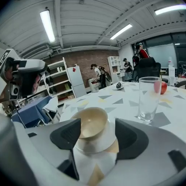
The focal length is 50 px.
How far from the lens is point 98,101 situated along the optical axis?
34.5 cm

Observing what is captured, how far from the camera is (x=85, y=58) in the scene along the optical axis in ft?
9.290

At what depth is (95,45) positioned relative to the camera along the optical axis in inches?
105.97

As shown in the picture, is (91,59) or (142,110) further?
(91,59)

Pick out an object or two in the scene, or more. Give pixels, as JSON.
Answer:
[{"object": "beige bowl", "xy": [89, 122]}]

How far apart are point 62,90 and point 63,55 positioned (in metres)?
1.851

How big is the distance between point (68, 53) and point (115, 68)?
3078mm

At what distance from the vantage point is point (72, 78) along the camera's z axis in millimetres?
2280

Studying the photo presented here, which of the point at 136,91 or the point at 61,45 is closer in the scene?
the point at 136,91

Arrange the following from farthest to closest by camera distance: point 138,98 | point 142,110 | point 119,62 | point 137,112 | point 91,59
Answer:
1. point 119,62
2. point 91,59
3. point 138,98
4. point 137,112
5. point 142,110

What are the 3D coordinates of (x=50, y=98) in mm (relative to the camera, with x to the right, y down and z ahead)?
(-999, 133, 1119)

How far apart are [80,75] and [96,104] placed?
2309 mm

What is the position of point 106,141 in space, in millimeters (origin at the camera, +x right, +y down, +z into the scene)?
(34, 123, 112)

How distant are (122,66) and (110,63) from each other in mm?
1174

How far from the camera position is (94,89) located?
9.338 ft

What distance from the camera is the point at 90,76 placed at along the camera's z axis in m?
3.177

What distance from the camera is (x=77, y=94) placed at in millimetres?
2518

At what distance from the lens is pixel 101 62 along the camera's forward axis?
3174 millimetres
